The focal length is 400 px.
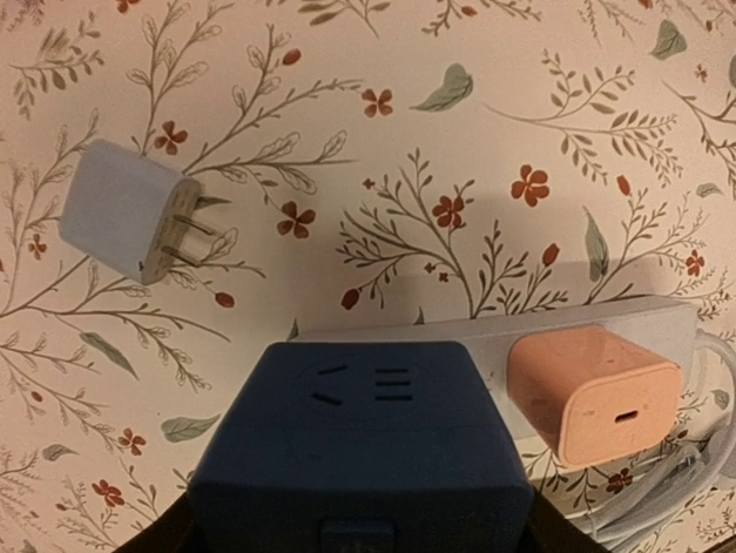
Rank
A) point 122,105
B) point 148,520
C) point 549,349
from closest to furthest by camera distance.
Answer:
point 549,349 → point 122,105 → point 148,520

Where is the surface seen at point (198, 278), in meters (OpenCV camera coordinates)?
(-0.067, 0.001, 0.149)

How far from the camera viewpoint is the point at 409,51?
13.9cm

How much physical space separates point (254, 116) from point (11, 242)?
0.140 m

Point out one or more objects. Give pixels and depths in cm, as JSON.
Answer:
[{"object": "pink plug", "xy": [594, 392], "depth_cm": 8.7}, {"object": "white two-prong plug", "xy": [130, 210], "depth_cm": 11.8}, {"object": "grey-blue power strip", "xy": [360, 445], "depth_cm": 6.6}]

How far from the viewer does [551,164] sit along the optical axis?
0.147 m

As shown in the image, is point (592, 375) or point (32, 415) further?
point (32, 415)

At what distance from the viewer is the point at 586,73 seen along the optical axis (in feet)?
0.465

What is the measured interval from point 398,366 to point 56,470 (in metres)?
0.213

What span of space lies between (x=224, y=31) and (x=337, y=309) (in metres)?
0.123

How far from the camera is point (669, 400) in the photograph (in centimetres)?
8.8

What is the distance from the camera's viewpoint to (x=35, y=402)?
6.08 inches

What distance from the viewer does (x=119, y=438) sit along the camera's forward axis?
158 mm

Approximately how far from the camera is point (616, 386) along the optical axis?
0.285ft

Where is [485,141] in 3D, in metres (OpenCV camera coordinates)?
(0.046, -0.052, 0.145)

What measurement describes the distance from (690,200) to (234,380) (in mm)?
229

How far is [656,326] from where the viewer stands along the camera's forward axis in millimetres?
130

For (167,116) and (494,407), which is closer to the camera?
(494,407)
